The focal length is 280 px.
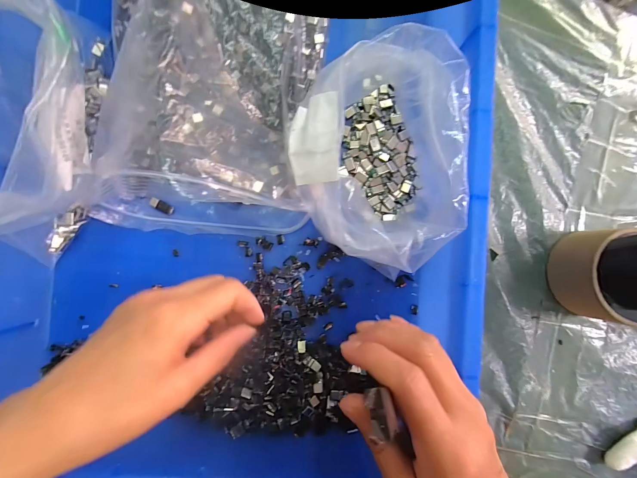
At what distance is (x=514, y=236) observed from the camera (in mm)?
277

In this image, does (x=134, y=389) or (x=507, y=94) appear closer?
(x=134, y=389)

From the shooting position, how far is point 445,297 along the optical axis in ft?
0.729

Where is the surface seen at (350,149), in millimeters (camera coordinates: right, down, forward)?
(30, -82, 260)

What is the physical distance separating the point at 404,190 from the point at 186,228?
0.661ft

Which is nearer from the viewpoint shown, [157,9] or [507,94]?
[157,9]

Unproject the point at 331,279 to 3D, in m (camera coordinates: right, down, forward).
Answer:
(0.012, 0.037, 0.260)

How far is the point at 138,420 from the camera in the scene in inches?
5.61

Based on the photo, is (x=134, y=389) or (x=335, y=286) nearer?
(x=134, y=389)

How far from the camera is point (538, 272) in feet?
0.901

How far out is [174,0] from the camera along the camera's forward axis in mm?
227

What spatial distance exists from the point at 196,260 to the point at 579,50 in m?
0.433

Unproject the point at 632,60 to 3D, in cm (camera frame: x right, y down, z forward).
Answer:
(32.2, -18.3, 29.2)

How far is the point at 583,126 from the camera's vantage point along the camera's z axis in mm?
285

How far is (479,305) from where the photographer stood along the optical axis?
0.197 m

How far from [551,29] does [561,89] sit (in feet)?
0.203

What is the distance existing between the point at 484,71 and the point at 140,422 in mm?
301

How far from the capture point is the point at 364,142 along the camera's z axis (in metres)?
0.256

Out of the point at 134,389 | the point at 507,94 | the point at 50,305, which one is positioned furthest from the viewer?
the point at 507,94

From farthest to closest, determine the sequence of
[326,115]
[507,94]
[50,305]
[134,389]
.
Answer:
[507,94] → [50,305] → [326,115] → [134,389]

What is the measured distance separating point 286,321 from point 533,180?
0.898 feet

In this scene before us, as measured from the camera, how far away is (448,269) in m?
0.220

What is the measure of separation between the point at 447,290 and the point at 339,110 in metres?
0.155
